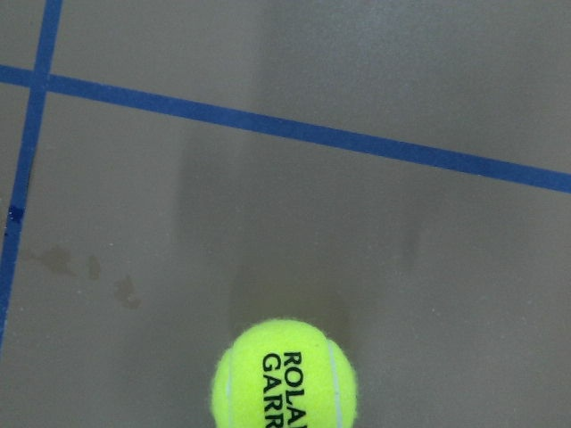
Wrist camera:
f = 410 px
The depth at the spot at pixel x=453, y=58 is 8.8 inches.
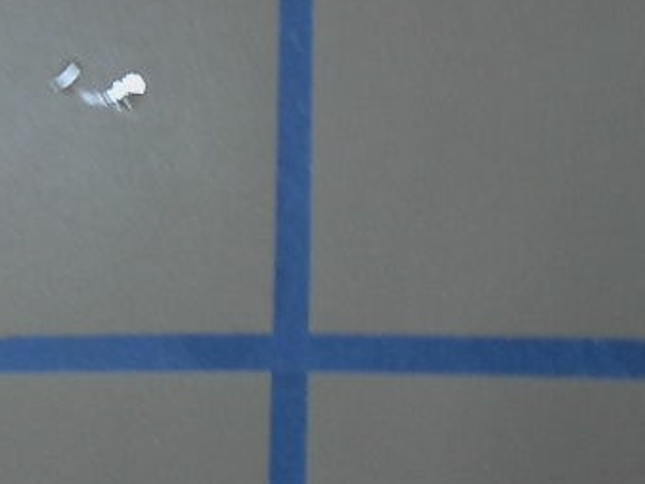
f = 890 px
The depth at the spot at pixel x=83, y=110 is 10.9 inches.
